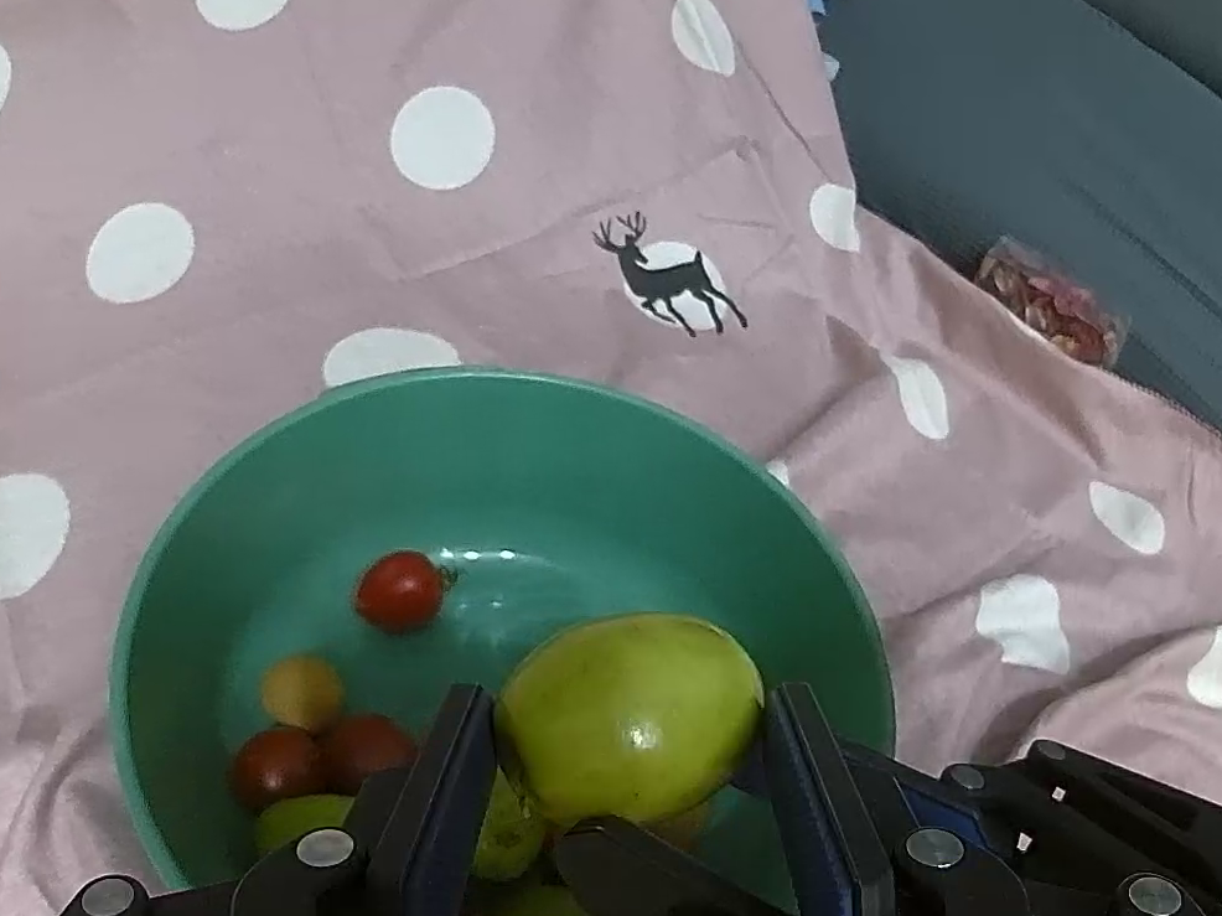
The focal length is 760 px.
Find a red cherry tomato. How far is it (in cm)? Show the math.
Location: (403, 585)
Endpoints: (372, 564), (429, 621)
Size in pixels = √((429 − 372)² + (621 − 564)²) = 81 px
True size ≈ 2.8 cm
Distance = focal length × true size ÷ size in pixels = 760 × 2.8 ÷ 81 = 26.3 cm
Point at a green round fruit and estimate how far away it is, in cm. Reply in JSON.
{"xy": [630, 719], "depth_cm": 10.5}
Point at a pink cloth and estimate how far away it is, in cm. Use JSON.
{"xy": [79, 216], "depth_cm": 33.7}
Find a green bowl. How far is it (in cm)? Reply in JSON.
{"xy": [575, 501], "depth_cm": 27.6}
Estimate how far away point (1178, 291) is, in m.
0.464
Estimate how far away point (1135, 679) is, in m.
0.306
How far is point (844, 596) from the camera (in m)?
0.215
